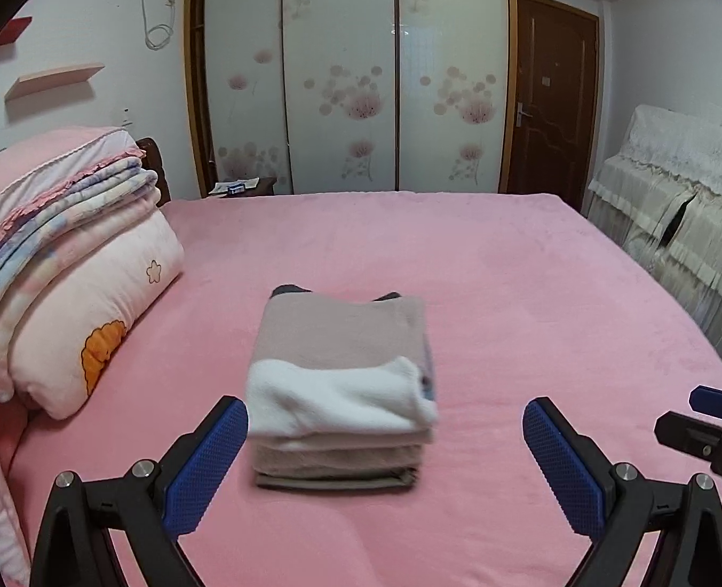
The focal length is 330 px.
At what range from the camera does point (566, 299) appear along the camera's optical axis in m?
0.689

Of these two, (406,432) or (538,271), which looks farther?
(538,271)

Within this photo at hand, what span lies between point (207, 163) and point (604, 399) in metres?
2.475

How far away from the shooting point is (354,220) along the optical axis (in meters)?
1.178

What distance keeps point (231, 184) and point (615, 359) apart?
2007 mm

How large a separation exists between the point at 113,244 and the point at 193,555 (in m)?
0.639

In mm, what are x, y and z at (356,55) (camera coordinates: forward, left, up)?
(1604, 54, 1441)

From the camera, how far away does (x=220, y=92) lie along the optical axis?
1.748 meters

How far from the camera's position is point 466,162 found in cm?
194.2

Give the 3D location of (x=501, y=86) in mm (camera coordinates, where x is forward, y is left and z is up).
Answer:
(1630, -855, 1323)

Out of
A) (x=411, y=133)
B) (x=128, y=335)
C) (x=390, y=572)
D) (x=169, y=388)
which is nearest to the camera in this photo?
(x=390, y=572)

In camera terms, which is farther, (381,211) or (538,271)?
(381,211)

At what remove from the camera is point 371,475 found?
37.3 cm

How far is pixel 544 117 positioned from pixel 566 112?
0.829 ft

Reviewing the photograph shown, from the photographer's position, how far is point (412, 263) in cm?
88.3

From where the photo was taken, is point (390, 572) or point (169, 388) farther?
point (169, 388)

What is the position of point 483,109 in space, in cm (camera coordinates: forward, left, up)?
(173.2, -75.1, 117.5)

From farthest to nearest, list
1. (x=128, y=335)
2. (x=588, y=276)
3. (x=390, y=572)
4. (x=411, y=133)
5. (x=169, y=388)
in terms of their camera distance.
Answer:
(x=411, y=133)
(x=588, y=276)
(x=128, y=335)
(x=169, y=388)
(x=390, y=572)

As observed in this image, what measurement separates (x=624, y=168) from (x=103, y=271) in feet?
7.476

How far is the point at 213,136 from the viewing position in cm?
193.3

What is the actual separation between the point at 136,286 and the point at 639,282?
136.4 cm

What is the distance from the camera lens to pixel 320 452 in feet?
1.180

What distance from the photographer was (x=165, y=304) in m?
0.764
